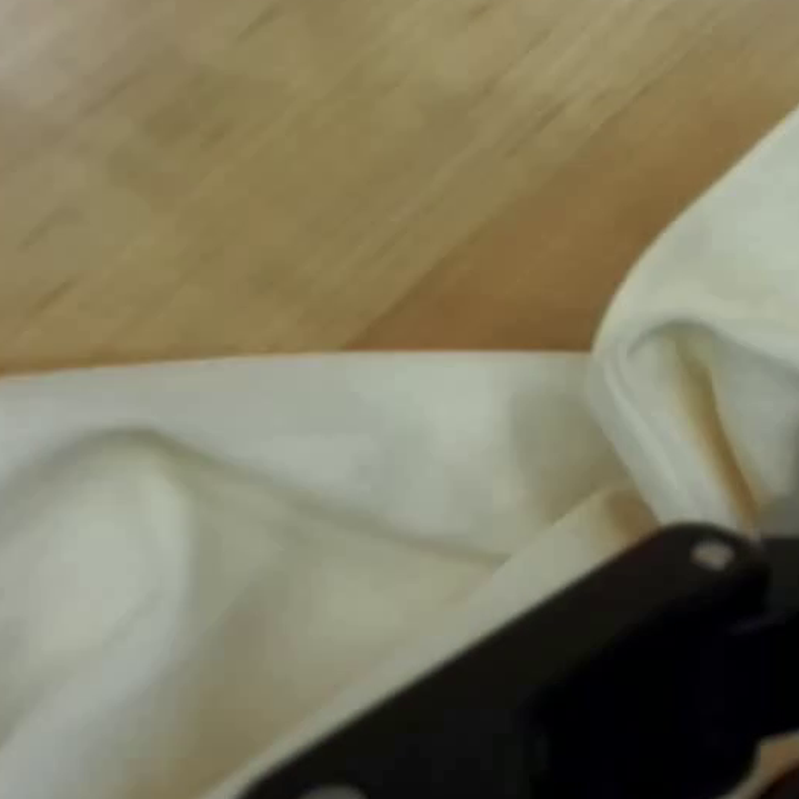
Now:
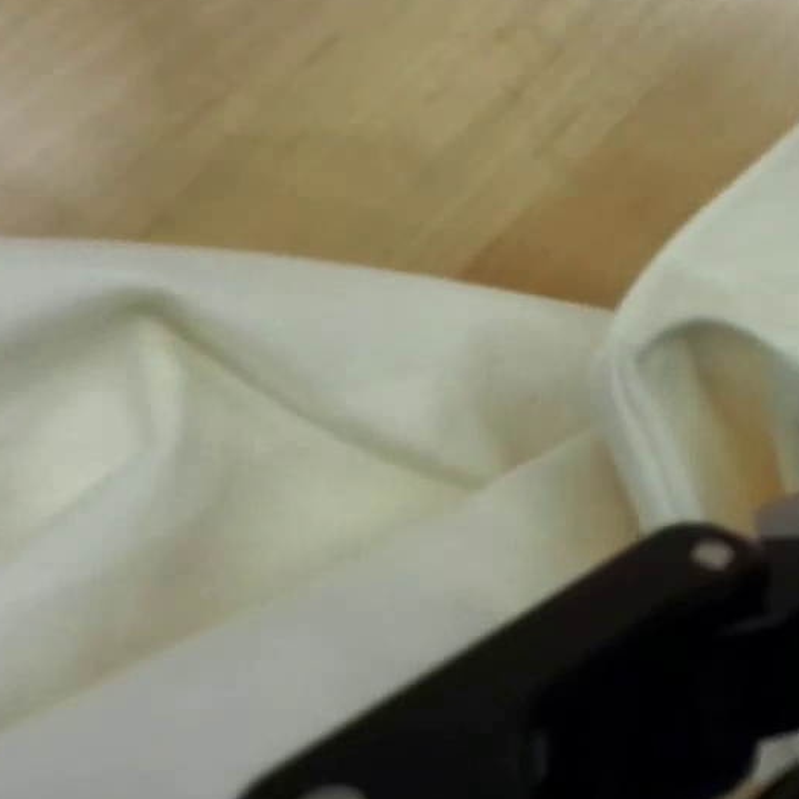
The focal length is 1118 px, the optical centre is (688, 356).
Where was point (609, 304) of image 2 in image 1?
[589, 327]
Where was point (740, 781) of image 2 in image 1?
on the gripper
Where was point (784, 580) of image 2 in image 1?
on the gripper
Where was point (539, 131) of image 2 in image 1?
[516, 128]
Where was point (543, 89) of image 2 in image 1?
[524, 78]
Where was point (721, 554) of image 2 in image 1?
on the gripper
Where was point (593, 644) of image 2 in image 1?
on the gripper
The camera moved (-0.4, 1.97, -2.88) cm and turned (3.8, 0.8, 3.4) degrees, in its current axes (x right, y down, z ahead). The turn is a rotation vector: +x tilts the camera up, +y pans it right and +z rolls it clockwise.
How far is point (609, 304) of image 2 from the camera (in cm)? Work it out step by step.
Same point in image 1: (589, 327)
Lens distortion: small
Without the rotation = (589, 327) rotated by (-3.8, -0.8, -3.4) degrees = (574, 408)
Disparity in y = 408 - 304 = 104 px
Pixels from centre = 408 - 356 = 52 px
Depth = (focal length × move down - pixels from centre × move ahead) / disparity = (1118 × 1.97 - 52 × (-2.88)) / 104 = (2202.46 - (-149.76)) / 104 = 2352.22 / 104 = 22.6 cm
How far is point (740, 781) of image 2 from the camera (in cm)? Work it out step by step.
Same point in image 1: it moves with the camera, so can't triangulate
Estimated depth ≈ 12.2 cm
